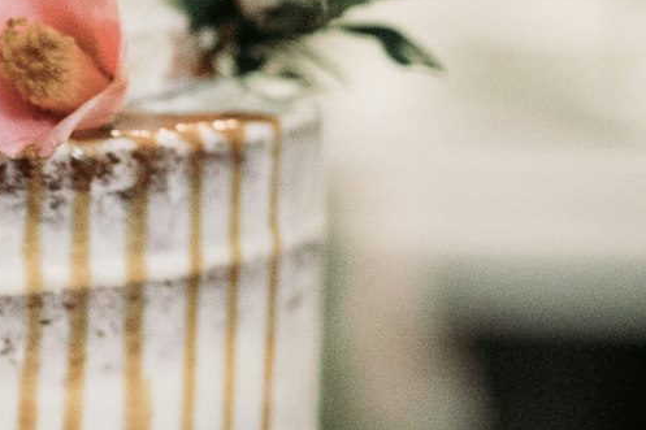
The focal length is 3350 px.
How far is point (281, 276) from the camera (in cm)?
88.7
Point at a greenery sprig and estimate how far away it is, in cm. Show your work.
Position in the image: (287, 21)
Opposite edges: (186, 14), (439, 64)
Size in pixels = √((439 - 186)² + (64 - 14)²) = 258 px
Actual size ≈ 7.0 cm
Distance = focal length × actual size / size in pixels = 3350 × 7.0 / 258 = 90.9 cm
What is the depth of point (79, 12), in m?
0.832
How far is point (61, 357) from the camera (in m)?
0.843
